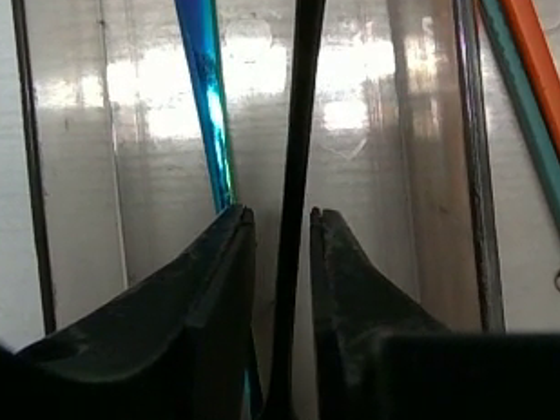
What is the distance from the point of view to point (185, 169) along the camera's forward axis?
18.3cm

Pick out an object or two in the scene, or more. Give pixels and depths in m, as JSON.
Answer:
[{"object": "orange chopstick", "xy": [548, 102], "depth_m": 0.180}, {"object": "blue spoon", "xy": [196, 28], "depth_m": 0.176}]

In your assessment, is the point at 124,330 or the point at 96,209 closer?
the point at 124,330

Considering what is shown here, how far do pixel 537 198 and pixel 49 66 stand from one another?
12.5 cm

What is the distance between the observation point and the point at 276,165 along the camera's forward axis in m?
0.183

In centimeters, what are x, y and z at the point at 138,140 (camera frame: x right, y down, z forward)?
(-3.6, -1.8, 18.3)

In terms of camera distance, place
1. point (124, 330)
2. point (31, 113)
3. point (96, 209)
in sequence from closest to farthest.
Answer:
point (124, 330)
point (31, 113)
point (96, 209)

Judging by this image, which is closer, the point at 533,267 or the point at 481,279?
the point at 481,279

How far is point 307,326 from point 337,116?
0.055 m

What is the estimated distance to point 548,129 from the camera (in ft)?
0.601

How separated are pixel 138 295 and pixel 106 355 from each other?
0.023 m

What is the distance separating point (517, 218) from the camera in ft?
0.611

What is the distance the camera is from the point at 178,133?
18.3 cm

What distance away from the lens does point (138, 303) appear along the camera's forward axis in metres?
0.095

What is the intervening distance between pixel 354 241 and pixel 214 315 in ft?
0.123

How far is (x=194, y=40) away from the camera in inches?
6.93

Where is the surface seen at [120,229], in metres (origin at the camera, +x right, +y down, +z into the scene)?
(-0.041, 0.005, 0.185)

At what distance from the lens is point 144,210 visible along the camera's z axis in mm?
184
